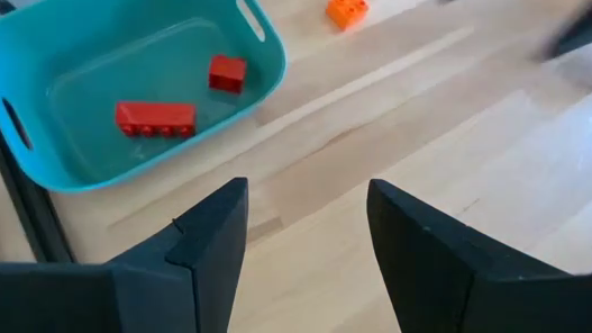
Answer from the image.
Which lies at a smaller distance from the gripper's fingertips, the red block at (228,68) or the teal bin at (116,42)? red block
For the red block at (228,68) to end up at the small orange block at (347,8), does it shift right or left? right
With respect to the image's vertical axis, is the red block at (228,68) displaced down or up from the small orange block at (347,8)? down
